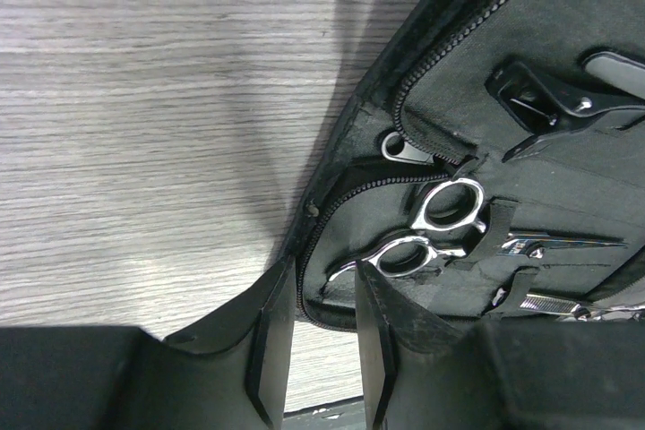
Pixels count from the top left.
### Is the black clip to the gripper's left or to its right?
right

